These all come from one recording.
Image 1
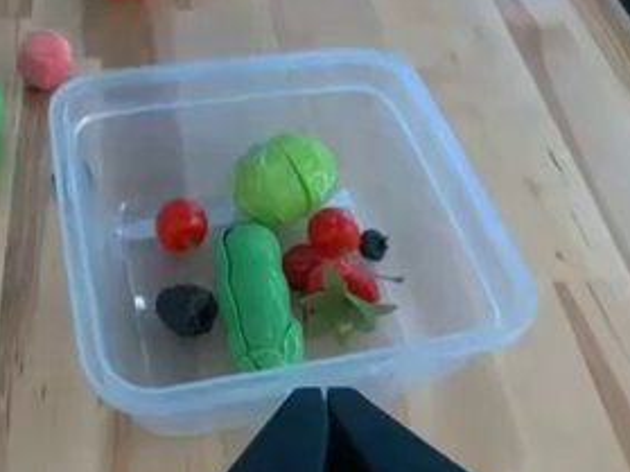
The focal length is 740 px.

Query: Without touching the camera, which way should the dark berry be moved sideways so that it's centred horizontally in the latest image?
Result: right
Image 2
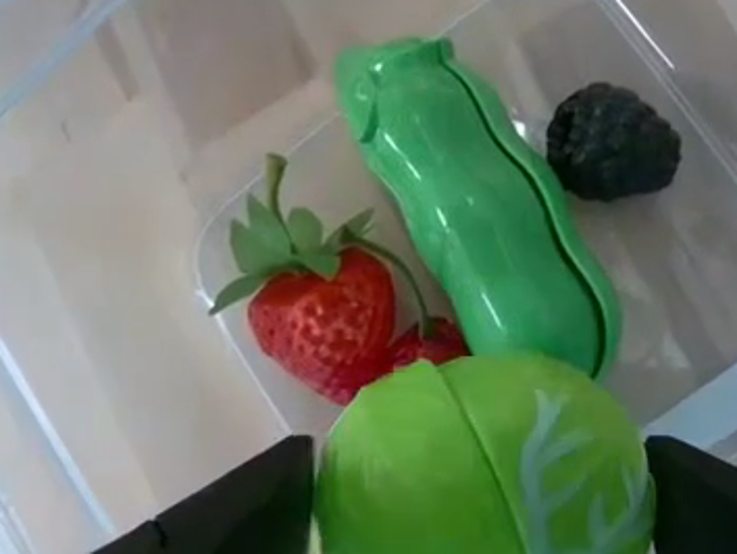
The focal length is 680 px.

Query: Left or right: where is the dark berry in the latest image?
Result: right
